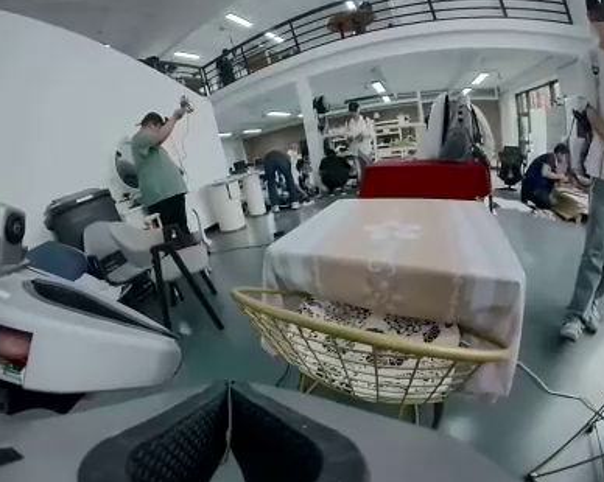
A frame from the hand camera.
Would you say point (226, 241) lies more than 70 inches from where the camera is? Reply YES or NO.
YES.
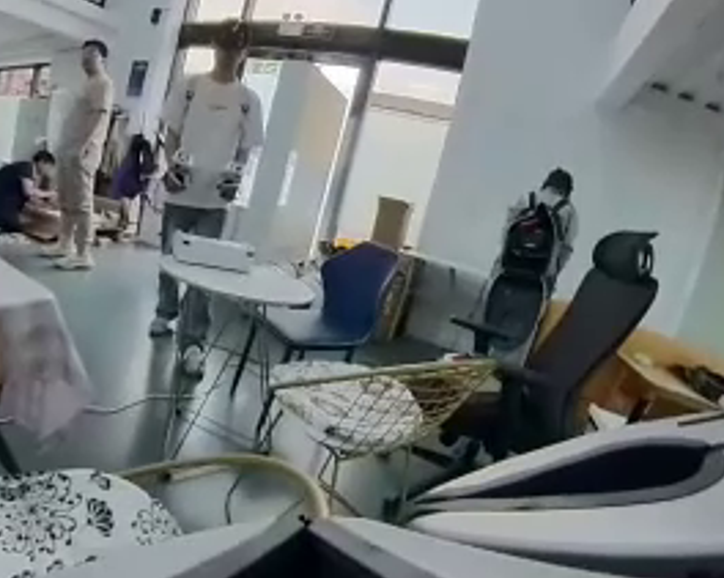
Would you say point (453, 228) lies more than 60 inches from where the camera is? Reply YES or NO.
YES.
